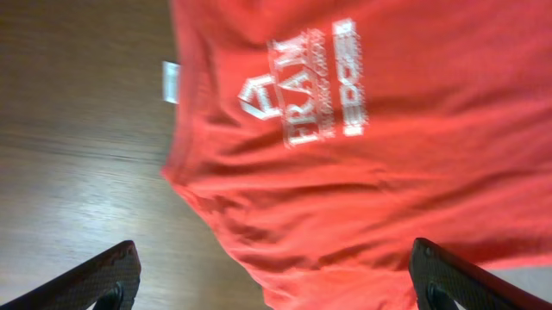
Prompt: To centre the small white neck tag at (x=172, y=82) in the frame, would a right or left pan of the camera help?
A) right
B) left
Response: B

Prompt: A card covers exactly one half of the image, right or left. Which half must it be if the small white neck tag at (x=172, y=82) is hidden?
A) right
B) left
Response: B

